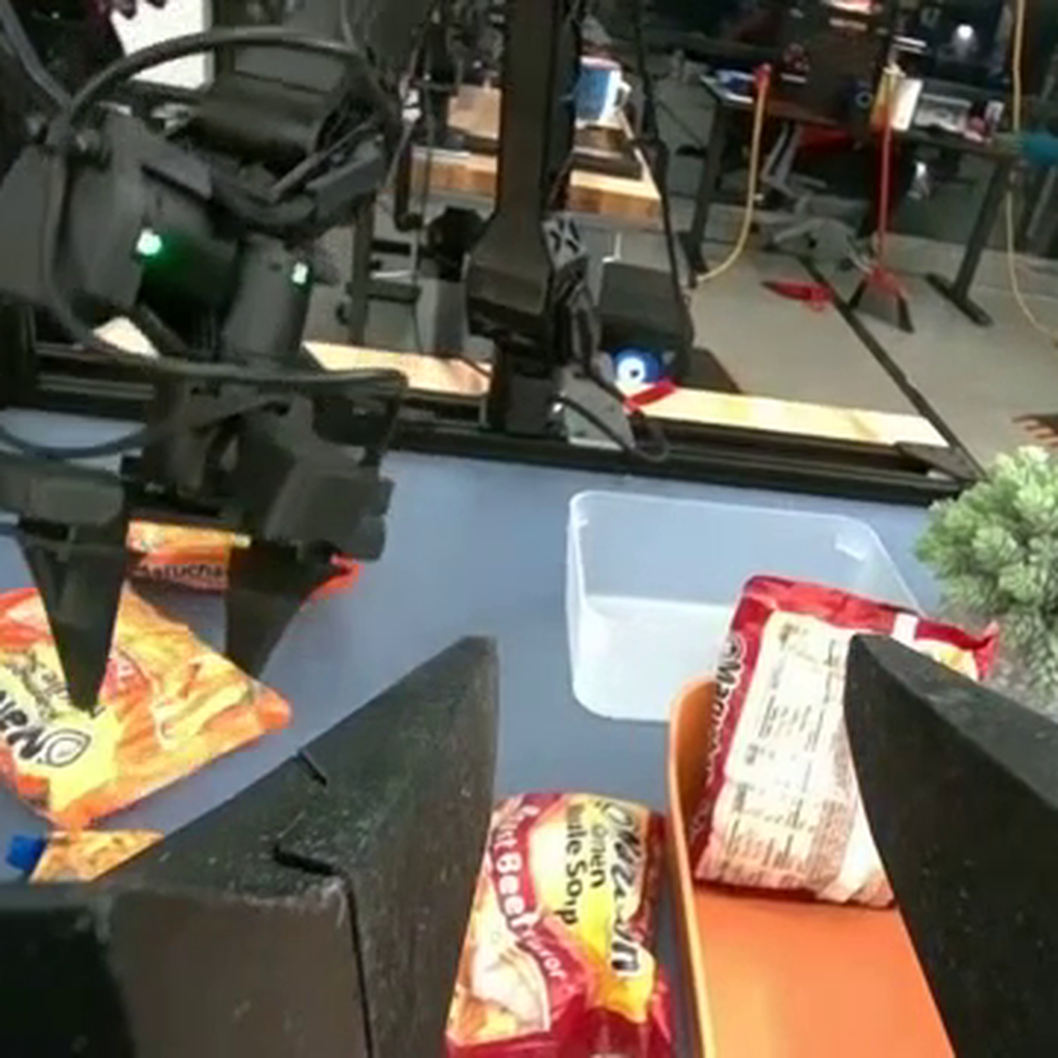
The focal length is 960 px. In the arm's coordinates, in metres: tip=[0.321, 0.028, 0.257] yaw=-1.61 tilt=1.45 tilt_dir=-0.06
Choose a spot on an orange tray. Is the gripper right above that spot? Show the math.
Orange tray: pixel (803, 980)
Where the gripper would land: below the image
Offset right in the image ≈ 0.108 m
Offset up in the image ≈ 0.160 m
Image right, in the arm's axes = (cos(yaw), sin(yaw)) = (cos(-1.61), sin(-1.61)) = (-0.039, -0.999)
Image up, in the arm's axes = (-sin(yaw), cos(yaw)) = (0.999, -0.039)
Move = offset right · image right + offset up · image up = 0.108 · (-0.039, -0.999) + 0.160 · (0.999, -0.039) = (0.156, -0.114) m
Goal = tip + move = (0.321, 0.028) + (0.156, -0.114) = (0.477, -0.086) m
Length of the move = √(0.156² + (-0.114)²) = 0.193 m
Lined up (within 0.02 m)? 0.193 ≥ 0.02, so no
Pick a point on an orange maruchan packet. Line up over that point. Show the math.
Orange maruchan packet: pixel (86, 759)
Where the gripper would land: below the image
Offset right in the image ≈ -0.185 m
Offset up in the image ≈ 0.206 m
Image right, in the arm's axes = (cos(yaw), sin(yaw)) = (cos(-1.61), sin(-1.61)) = (-0.039, -0.999)
Image up, in the arm's axes = (-sin(yaw), cos(yaw)) = (0.999, -0.039)
Move = offset right · image right + offset up · image up = -0.185 · (-0.039, -0.999) + 0.206 · (0.999, -0.039) = (0.213, 0.177) m
Goal = tip + move = (0.321, 0.028) + (0.213, 0.177) = (0.534, 0.205) m
Length of the move = √(0.213² + 0.177²) = 0.277 m
Lined up before the move (within 0.02 m)? 0.277 ≥ 0.02, so no
